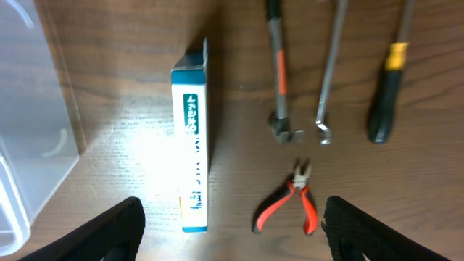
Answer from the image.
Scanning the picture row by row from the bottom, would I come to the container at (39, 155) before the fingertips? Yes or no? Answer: No.
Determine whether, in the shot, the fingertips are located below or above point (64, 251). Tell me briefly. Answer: The fingertips appear above point (64, 251) in the shot.
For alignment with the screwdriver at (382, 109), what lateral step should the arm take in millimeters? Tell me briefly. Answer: Probably 147 mm right.
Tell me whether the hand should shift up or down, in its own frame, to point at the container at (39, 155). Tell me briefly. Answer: The gripper should go down.
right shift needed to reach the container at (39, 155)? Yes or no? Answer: no
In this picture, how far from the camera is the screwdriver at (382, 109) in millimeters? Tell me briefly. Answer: The depth is 227 mm.
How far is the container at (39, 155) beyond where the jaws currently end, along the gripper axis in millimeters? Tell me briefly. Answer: Roughly 129 mm.
